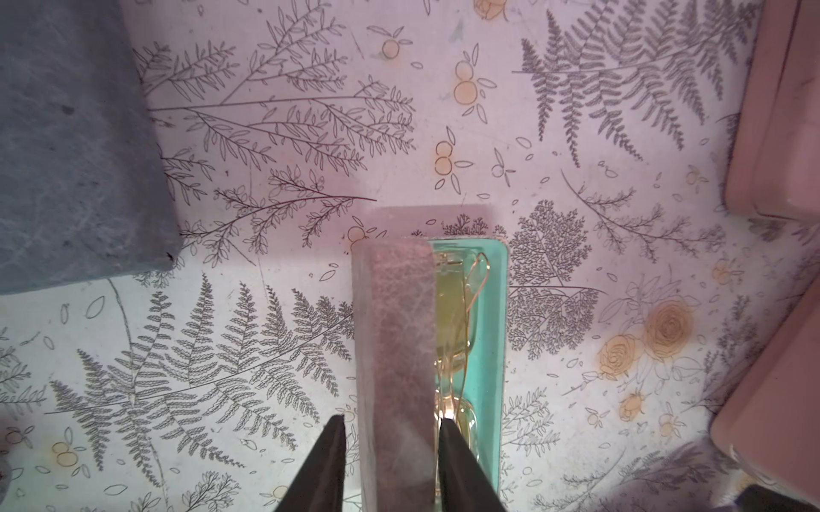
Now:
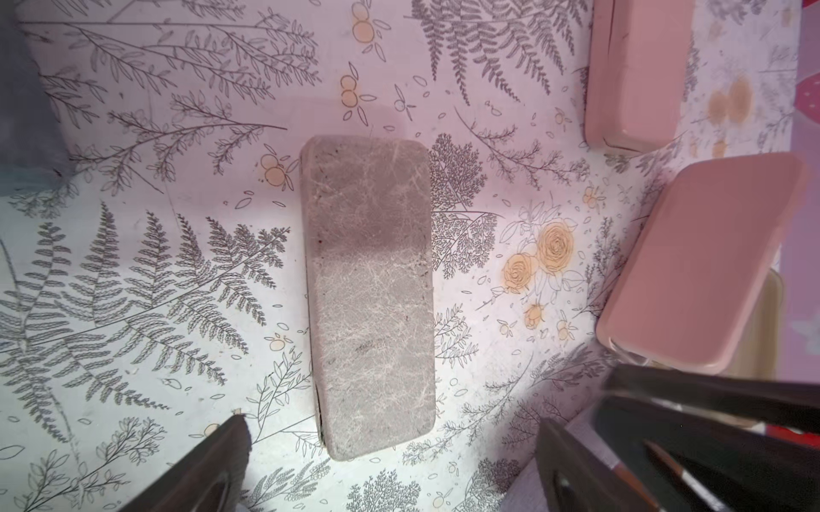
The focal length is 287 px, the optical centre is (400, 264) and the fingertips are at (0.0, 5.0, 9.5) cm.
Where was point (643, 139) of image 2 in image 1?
[813, 211]
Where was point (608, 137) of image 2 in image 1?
[762, 204]
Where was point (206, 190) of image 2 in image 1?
[294, 263]
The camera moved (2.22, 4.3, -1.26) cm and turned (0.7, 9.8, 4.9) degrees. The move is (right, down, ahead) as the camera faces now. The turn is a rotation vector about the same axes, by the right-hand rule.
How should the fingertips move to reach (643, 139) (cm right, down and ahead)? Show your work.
Same point in image 1: (813, 211)
Lens distortion: small, but non-square pixels can throw off triangulation
Depth ≈ 21.5 cm
Right of the camera ≈ 18.3 cm
Down from the camera ≈ -8.8 cm
From the fingertips = (right, down, depth) − fingertips = (18.3, -8.8, 21.5) − (0.0, 5.0, 9.5) = (18.3, -13.8, 12.0) cm
Would closing now pinch that exact spot? no
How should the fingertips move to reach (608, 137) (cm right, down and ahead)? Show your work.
Same point in image 1: (762, 204)
Lens distortion: small, but non-square pixels can throw off triangulation
Depth ≈ 21.5 cm
Right of the camera ≈ 15.6 cm
Down from the camera ≈ -9.0 cm
From the fingertips = (right, down, depth) − fingertips = (15.6, -9.0, 21.5) − (0.0, 5.0, 9.5) = (15.6, -14.0, 12.0) cm
Would closing now pinch that exact spot? no
